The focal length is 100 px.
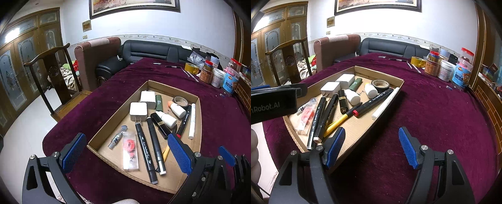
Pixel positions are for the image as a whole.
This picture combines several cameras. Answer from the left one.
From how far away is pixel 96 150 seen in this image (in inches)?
7.27

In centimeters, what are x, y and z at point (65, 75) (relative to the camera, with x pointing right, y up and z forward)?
(-114.9, 59.2, 149.3)

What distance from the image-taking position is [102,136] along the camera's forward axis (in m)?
0.195

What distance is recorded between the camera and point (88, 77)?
1227mm

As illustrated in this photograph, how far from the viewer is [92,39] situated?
1745 millimetres

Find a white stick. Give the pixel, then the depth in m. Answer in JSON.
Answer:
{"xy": [192, 121], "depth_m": 0.220}

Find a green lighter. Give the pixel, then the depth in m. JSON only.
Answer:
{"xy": [158, 102], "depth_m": 0.278}

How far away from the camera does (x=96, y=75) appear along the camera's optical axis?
133.3 centimetres

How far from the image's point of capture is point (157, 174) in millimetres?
143

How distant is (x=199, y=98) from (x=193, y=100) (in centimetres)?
8.1

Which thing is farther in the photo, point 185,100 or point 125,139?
point 185,100

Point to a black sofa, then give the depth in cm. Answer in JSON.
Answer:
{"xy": [149, 52], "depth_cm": 131.3}

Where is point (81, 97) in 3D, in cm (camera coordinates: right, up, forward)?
(-38.4, 7.1, 76.6)

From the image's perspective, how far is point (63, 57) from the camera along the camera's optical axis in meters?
2.202

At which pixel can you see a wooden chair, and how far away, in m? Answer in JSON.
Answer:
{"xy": [52, 78], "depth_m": 0.571}

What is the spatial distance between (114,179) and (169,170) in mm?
109

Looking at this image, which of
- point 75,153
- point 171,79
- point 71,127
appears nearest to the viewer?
point 75,153

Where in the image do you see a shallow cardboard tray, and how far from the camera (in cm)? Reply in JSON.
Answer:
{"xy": [119, 110], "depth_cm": 23.3}

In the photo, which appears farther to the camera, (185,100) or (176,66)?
(176,66)

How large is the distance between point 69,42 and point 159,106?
3.048m

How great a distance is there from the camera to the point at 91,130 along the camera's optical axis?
0.224m

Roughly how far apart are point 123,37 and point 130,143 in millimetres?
1932
